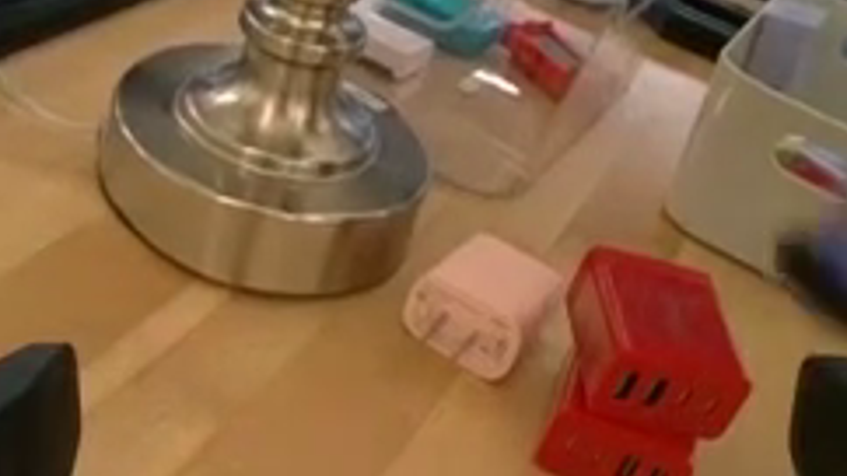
Operator: Taking the pink charger as the reference point, is the red block at <670, 383> to the right or to the left in the picture?
Robot: Right.
Operator: Does the pink charger measure less than 0.95 inches in width? (yes/no)
Robot: No.
Operator: Looking at the gripper camera image, is the red block at <670, 383> wider than 5 inches? (yes/no)
Robot: No.
Operator: As seen in the frame, should the red block at <670, 383> be carried up or down to reach the pink charger?
Robot: Up.
